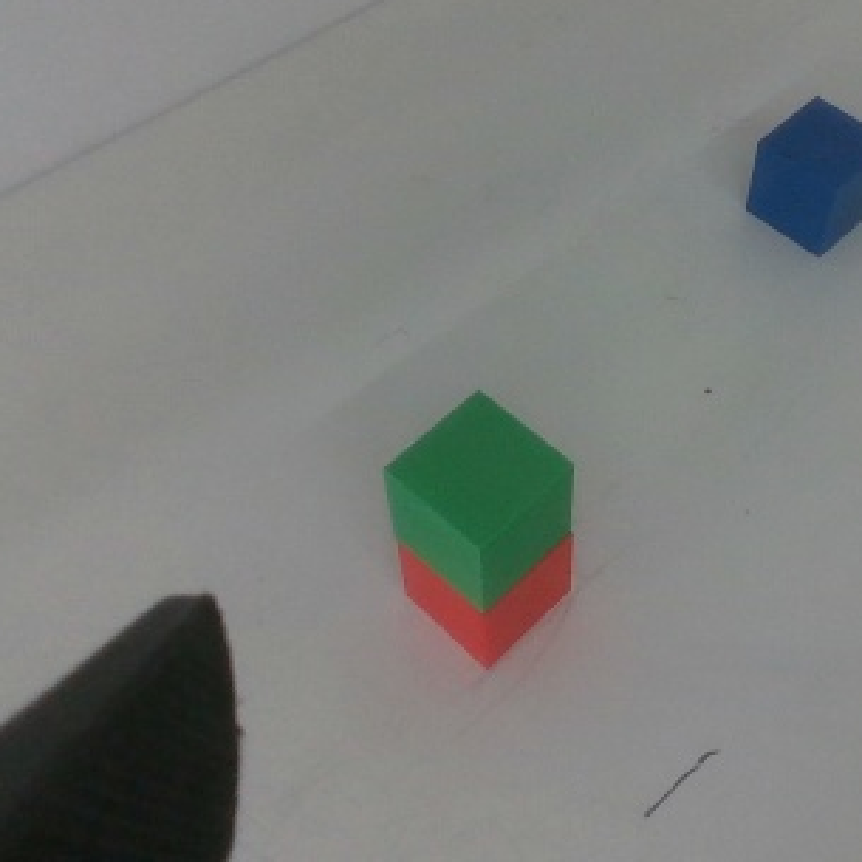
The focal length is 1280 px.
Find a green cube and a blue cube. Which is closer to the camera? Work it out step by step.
Green cube: pixel (479, 481), depth ~ 46.2 cm
Blue cube: pixel (823, 154), depth ~ 64.9 cm
Comparison: 46.2 < 64.9
Answer: green cube
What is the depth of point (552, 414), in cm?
62.0
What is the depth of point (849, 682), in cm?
53.2
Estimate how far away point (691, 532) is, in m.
0.578
